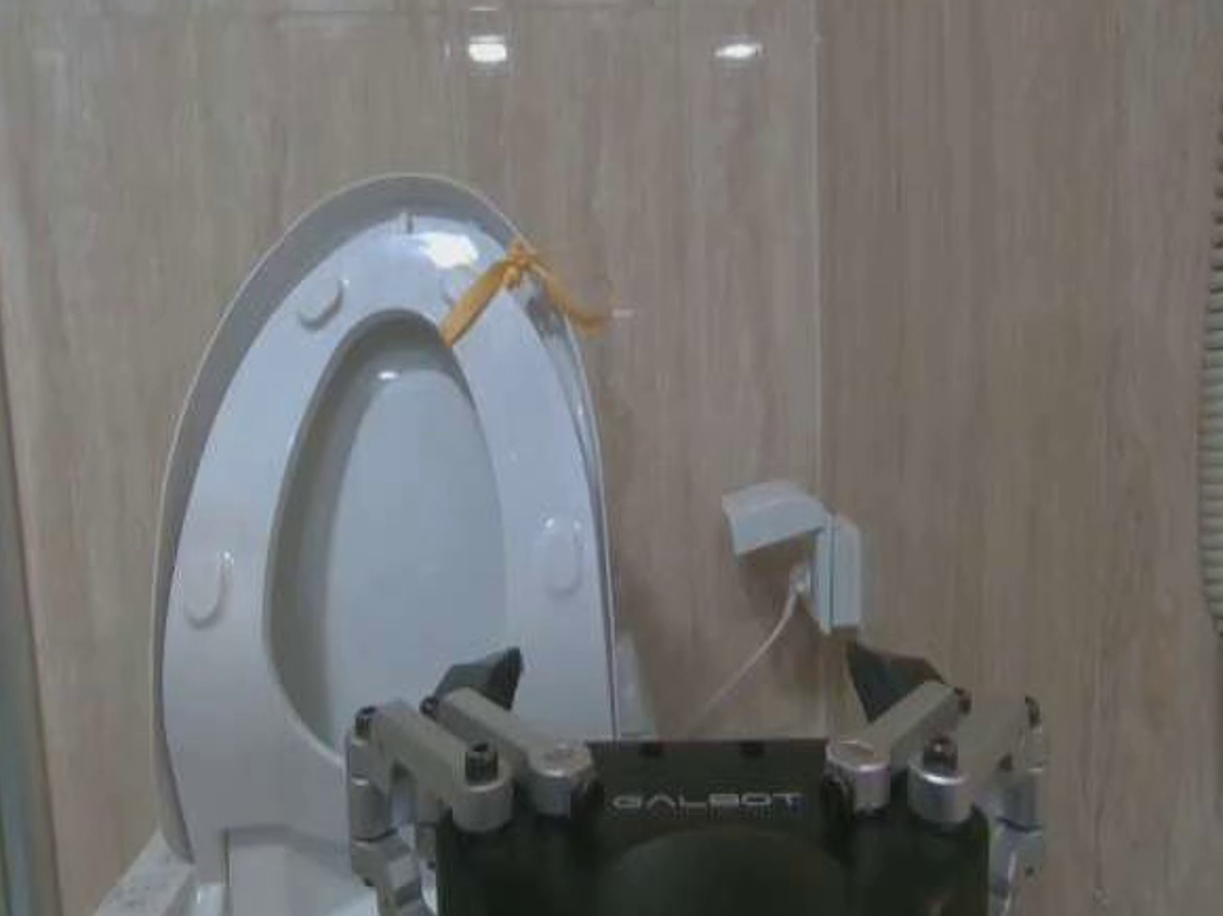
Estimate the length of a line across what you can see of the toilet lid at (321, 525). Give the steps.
True size ≈ 36.0 cm
Edges: (162, 531), (603, 517)
Size in pixels = sqrt((603 - 162)^2 + (531 - 517)^2) = 441 px
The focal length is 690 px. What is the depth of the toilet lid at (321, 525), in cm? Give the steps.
Distance = focal length * true size / size in pixels = 690 * 36.0 / 441 = 56.3 cm
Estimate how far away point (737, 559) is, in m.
0.950
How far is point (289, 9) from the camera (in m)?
0.830
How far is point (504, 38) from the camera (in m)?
0.859
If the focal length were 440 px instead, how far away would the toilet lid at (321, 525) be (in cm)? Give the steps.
Distance = focal length * true size / size in pixels = 440 * 36.0 / 441 = 35.9 cm
